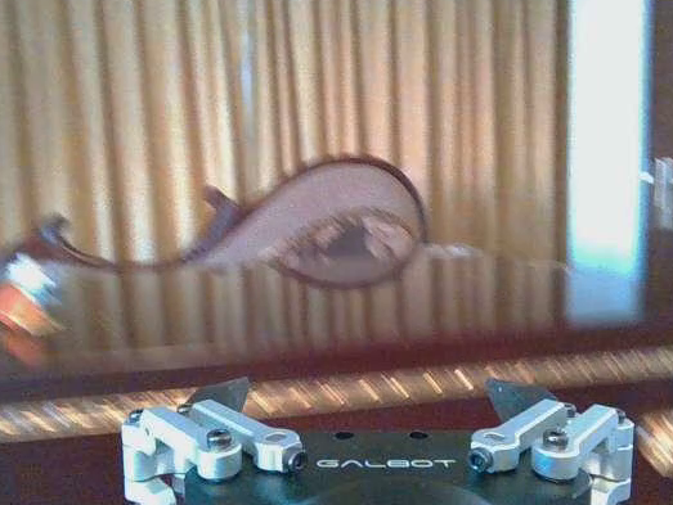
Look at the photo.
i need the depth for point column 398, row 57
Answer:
2491 millimeters
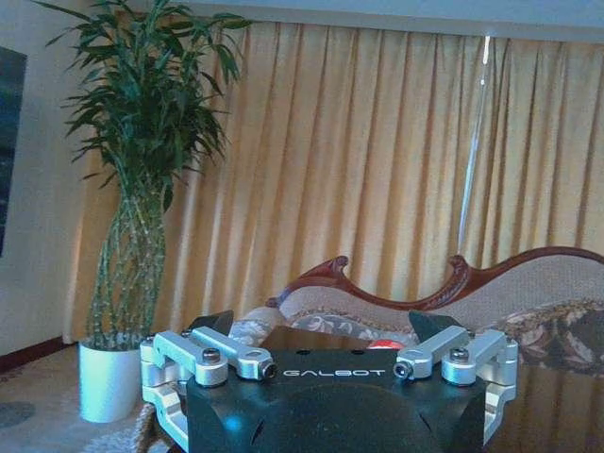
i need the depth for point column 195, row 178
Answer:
2472 millimeters
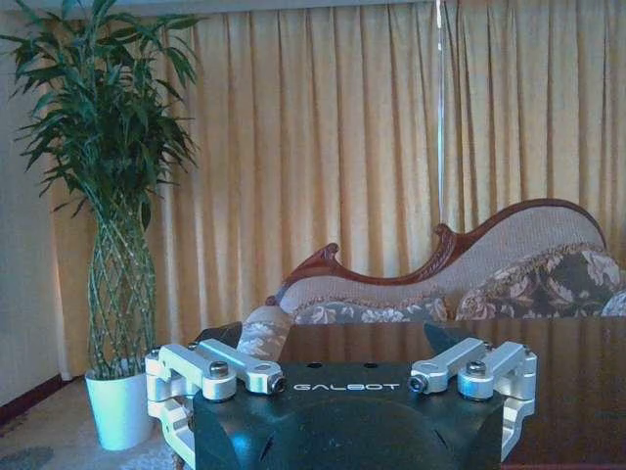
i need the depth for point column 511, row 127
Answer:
2433 millimeters
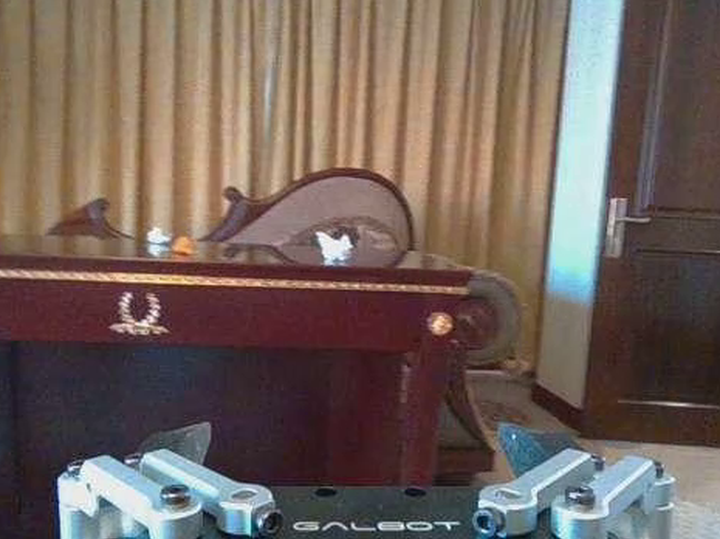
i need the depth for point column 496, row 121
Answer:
3345 millimeters
